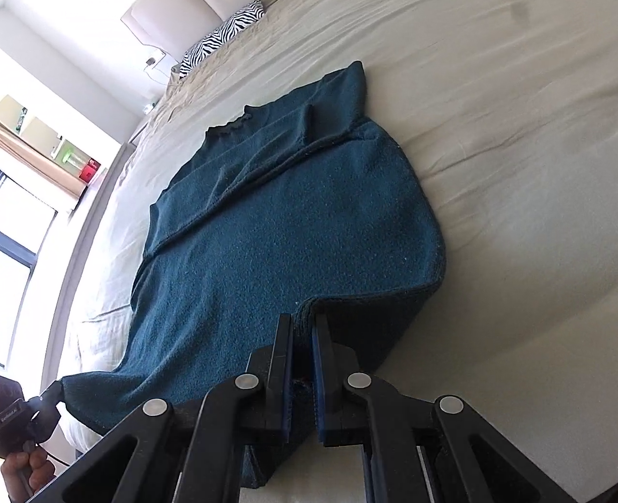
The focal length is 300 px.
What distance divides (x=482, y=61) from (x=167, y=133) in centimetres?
93.0

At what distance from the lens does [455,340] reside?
17.6cm

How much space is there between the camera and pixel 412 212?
0.232m

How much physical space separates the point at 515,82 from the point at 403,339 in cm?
28.7

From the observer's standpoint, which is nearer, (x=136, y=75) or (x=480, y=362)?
(x=480, y=362)

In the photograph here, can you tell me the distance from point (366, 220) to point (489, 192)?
0.110m

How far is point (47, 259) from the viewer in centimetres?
181.0

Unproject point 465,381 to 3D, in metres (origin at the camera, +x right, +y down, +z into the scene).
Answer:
(0.101, 0.084, 0.160)

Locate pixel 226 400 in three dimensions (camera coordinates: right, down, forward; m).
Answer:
(-0.021, 0.039, 0.069)

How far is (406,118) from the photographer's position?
0.958 feet

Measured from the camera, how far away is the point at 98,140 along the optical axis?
179.0cm

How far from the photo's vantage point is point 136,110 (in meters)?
2.011

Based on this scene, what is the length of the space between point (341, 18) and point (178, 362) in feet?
2.516

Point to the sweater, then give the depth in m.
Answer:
(271, 234), 0.322 m

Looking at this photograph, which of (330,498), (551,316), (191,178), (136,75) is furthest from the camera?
(136,75)

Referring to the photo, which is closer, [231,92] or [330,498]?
[330,498]

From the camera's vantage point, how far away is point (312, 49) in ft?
1.775

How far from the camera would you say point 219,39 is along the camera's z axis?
4.169 feet
